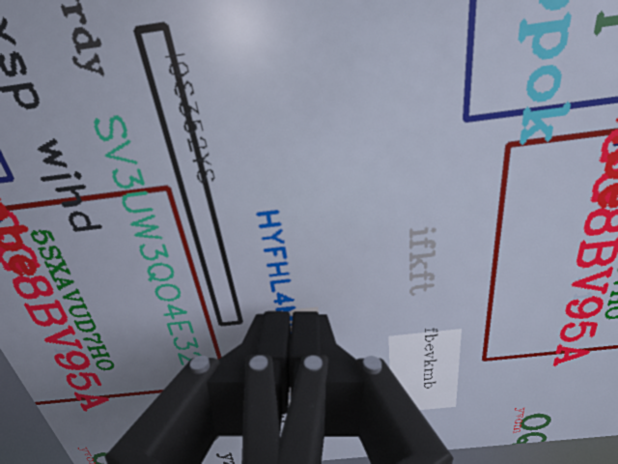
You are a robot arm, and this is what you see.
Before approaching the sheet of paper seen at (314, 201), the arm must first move one centimetre right and five centimetres up.
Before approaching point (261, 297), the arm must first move one centimetre left and one centimetre up.
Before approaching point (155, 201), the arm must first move four centimetres left and five centimetres up.
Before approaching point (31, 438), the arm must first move twelve centimetres left and six centimetres down.
